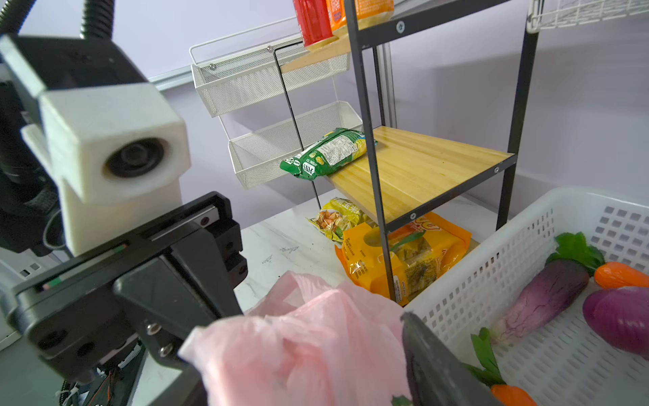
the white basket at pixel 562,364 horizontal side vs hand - right
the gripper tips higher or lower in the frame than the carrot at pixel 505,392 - higher
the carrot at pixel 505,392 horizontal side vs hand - right
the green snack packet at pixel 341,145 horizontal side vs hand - right
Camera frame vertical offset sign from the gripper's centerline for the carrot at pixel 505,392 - down
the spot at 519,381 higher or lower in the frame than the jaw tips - lower
